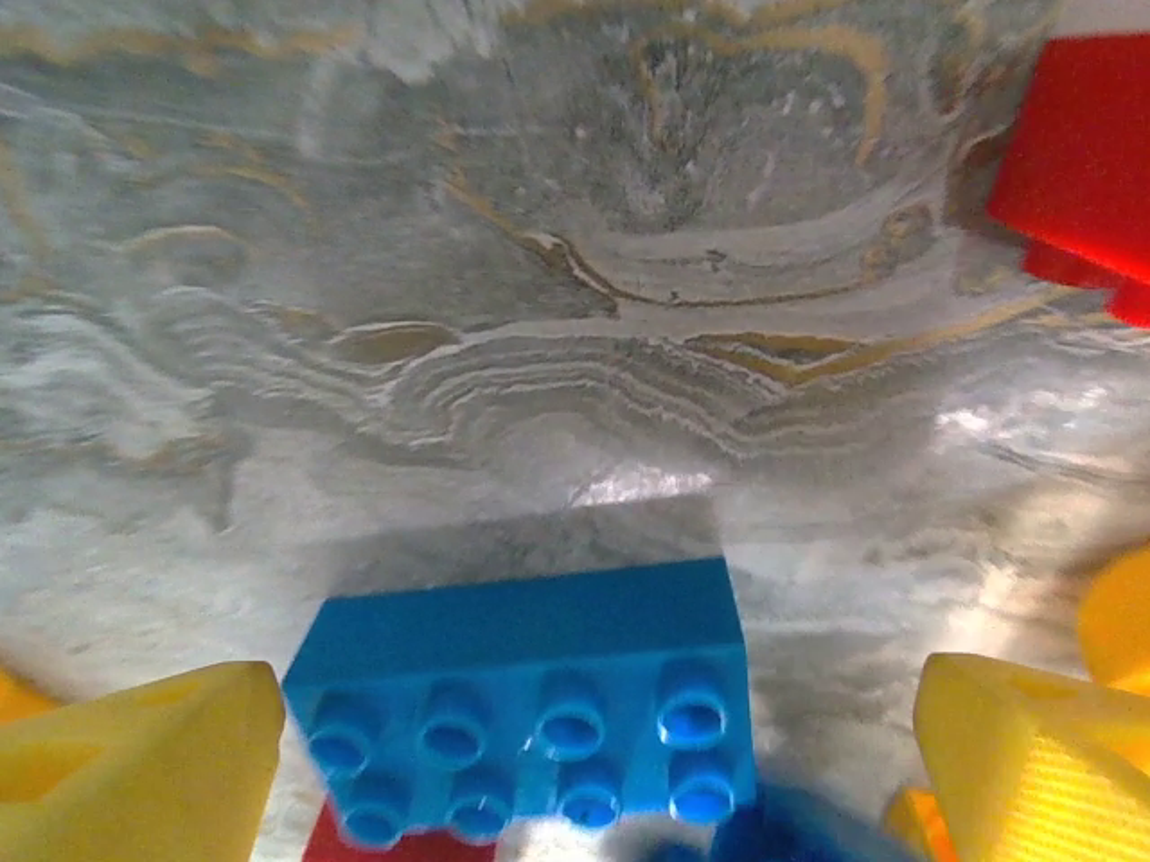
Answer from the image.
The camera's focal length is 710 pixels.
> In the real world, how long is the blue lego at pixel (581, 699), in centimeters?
I'd put the blue lego at pixel (581, 699) at 6 cm.
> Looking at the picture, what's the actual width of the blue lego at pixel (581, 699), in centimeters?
Around 3 cm across.
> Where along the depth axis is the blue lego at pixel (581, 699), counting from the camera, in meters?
0.09 m.
